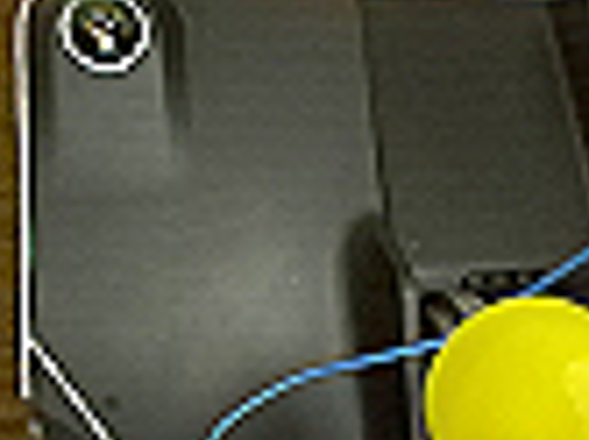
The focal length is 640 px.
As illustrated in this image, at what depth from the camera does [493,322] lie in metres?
0.183

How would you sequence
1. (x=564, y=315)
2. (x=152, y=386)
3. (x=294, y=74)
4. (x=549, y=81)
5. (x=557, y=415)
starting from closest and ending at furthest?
(x=557, y=415) < (x=564, y=315) < (x=152, y=386) < (x=294, y=74) < (x=549, y=81)

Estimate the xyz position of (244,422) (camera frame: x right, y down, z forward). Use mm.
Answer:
(-29, 122, 384)

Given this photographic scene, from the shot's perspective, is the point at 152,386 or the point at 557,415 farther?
the point at 152,386

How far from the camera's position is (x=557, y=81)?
20.71 inches

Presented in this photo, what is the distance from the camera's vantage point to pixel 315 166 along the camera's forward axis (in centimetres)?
43.6

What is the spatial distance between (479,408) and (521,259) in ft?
1.110

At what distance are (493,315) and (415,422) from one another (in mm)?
191

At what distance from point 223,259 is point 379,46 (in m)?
0.221

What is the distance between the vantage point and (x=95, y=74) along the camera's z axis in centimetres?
42.9

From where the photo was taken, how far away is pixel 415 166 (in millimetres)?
484

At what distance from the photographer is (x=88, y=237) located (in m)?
0.406

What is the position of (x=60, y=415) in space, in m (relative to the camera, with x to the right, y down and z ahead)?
(-0.137, 0.116, 0.387)

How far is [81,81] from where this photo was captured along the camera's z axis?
427mm

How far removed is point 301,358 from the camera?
39.9 cm

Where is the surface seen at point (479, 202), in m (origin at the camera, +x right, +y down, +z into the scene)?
(0.141, -0.013, 0.481)

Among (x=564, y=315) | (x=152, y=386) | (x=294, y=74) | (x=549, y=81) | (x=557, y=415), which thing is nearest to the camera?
(x=557, y=415)

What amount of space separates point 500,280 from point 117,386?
0.841 feet

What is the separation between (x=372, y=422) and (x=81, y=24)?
308mm

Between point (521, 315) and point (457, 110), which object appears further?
point (457, 110)

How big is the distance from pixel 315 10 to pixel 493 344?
34.6 cm

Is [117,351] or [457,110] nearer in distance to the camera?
[117,351]

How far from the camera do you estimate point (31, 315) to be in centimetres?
38.5
